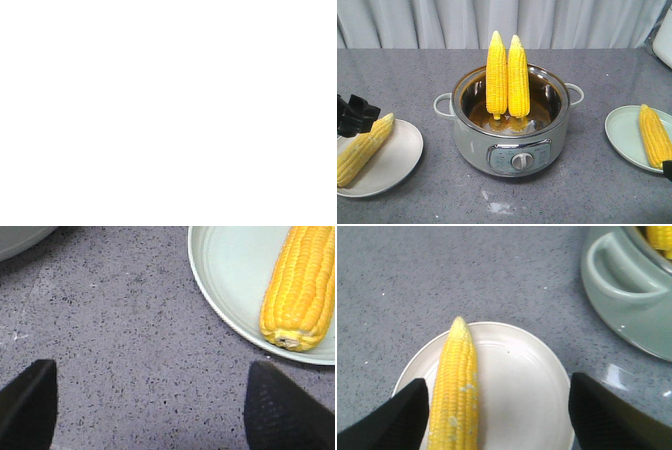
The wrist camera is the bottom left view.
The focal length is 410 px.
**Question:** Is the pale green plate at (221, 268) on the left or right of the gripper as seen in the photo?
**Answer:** right

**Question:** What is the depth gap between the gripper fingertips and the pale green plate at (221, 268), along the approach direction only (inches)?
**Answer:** 9.1

